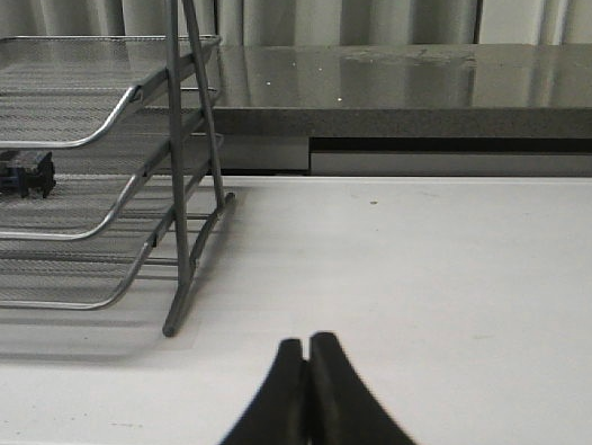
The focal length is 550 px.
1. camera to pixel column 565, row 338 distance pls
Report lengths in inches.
It's roughly 16.8 inches from the lens.
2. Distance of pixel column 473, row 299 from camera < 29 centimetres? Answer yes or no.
No
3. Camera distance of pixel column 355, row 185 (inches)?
About 28.2 inches from the camera.
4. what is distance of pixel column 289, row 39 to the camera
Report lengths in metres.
Looks like 1.293 metres.
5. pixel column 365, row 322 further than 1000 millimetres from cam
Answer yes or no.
No
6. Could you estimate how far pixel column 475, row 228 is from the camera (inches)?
I'd estimate 23.7 inches.
